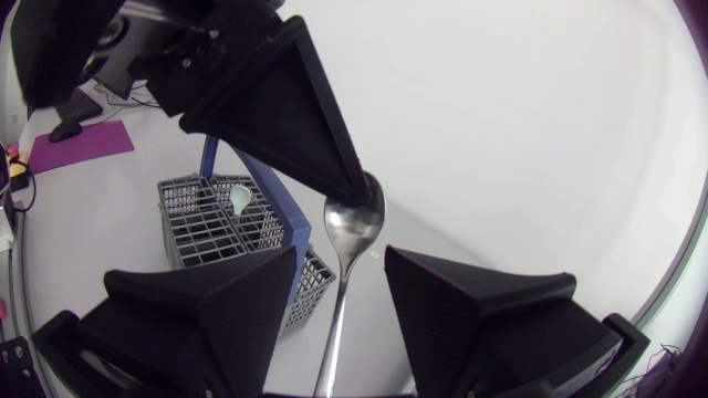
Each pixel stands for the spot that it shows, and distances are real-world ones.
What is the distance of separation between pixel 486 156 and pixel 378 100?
0.359 metres

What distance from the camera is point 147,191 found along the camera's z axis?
1.295 ft

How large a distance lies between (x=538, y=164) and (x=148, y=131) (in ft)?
3.692

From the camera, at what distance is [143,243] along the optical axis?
0.982 ft

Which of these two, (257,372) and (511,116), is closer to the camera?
(257,372)

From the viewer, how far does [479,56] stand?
1.804ft

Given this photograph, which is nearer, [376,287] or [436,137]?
[376,287]

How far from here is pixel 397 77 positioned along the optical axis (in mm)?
688

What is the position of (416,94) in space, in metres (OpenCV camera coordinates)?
(0.209, -0.265, 0.672)

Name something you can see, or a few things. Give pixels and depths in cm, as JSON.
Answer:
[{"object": "metal spoon", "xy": [353, 226], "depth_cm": 11.1}, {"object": "pale utensil", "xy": [240, 199], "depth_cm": 27.7}]

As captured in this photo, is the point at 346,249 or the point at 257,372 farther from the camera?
the point at 346,249

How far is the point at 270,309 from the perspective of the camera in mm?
90

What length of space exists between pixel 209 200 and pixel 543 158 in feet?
2.461

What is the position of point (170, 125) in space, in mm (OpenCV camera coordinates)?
(-572, -202, 673)

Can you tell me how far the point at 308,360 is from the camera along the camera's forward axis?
0.866 feet

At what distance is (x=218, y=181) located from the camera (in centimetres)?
32.5

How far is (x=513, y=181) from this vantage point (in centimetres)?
57.7

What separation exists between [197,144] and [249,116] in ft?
2.287
